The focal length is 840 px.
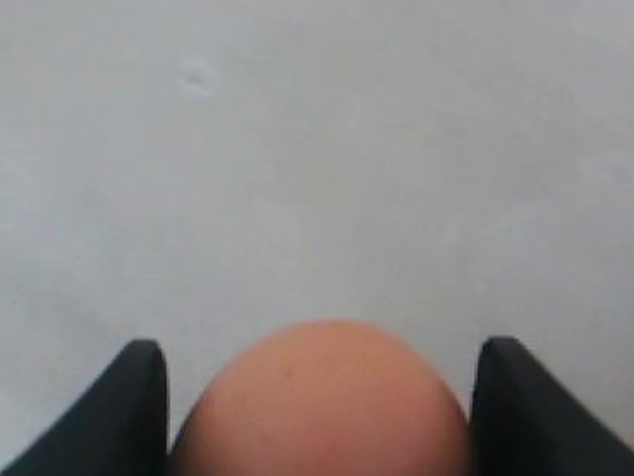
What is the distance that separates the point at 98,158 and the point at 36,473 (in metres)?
0.099

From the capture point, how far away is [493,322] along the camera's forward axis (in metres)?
0.173

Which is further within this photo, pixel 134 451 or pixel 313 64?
pixel 313 64

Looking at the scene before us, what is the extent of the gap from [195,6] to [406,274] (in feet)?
0.220

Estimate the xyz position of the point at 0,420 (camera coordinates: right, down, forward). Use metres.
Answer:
(-0.077, 0.044, 0.213)

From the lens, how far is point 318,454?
9.2 centimetres

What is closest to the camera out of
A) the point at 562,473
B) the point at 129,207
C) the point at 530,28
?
the point at 562,473

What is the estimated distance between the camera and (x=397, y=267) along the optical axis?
0.564 feet

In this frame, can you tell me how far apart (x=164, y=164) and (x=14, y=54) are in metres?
0.036

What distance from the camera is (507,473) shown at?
102 millimetres

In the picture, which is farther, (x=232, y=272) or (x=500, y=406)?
(x=232, y=272)

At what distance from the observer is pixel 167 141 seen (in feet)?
0.556

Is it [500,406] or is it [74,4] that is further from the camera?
[74,4]

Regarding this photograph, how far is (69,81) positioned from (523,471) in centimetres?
11.6

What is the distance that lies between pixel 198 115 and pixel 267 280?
0.125 ft

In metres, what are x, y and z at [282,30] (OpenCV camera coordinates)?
(-0.006, -0.038, 0.154)

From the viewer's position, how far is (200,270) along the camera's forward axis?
7.16 inches

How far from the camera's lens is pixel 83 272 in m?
0.188

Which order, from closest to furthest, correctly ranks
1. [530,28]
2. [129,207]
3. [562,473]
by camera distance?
[562,473]
[530,28]
[129,207]

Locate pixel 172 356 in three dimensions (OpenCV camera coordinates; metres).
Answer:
(-0.032, 0.026, 0.193)

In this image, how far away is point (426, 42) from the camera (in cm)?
15.0

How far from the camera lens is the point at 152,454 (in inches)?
4.29

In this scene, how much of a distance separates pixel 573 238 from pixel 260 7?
73 millimetres
